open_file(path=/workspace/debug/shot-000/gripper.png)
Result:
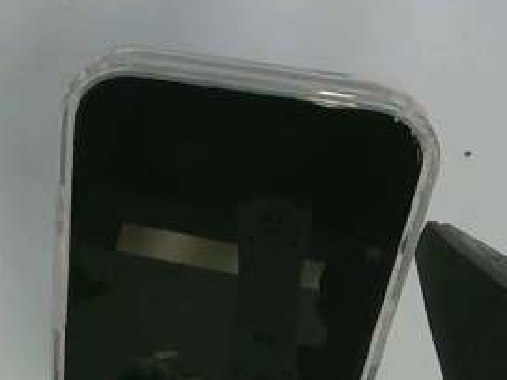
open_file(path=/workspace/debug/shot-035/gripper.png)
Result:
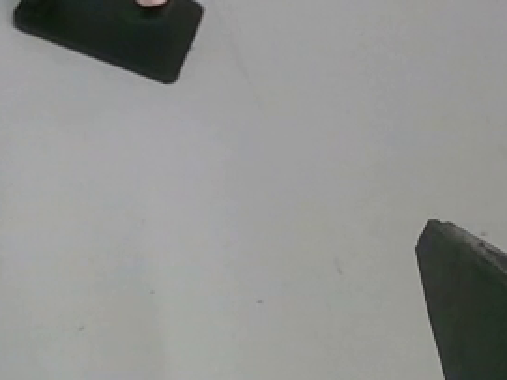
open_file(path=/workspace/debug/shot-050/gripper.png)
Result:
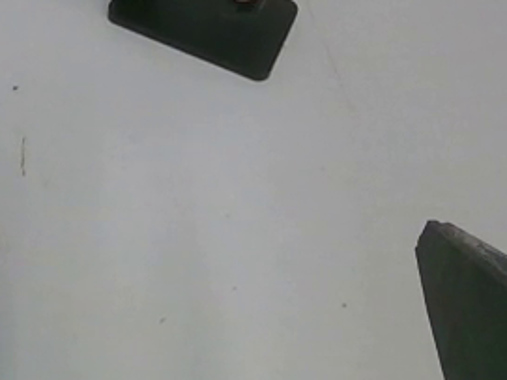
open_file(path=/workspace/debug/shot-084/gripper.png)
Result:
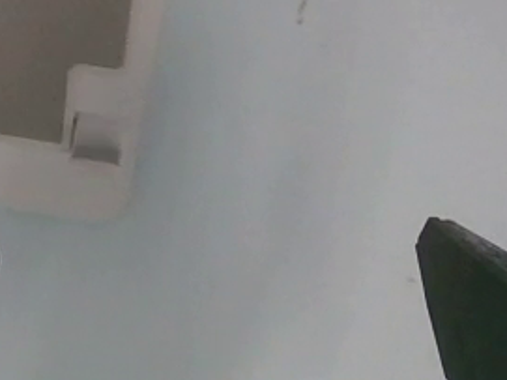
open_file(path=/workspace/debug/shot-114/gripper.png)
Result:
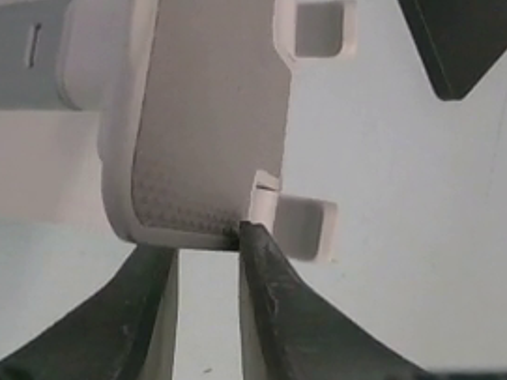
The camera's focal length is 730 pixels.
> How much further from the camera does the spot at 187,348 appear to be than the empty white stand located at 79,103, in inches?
5.0
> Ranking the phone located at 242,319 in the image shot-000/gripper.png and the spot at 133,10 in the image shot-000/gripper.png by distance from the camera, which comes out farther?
spot at 133,10 in the image shot-000/gripper.png
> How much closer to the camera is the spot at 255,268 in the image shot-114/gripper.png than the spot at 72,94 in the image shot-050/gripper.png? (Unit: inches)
12.7
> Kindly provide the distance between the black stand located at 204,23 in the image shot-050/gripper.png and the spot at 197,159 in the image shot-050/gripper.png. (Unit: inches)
3.9
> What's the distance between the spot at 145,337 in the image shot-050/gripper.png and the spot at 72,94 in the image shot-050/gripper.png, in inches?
6.1
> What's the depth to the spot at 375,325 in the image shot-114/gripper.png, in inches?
12.7
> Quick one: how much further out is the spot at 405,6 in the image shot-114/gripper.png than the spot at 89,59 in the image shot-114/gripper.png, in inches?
7.7
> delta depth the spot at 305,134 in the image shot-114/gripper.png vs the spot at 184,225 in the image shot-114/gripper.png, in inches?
6.3
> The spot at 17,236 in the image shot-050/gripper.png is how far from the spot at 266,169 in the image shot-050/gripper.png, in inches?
5.8
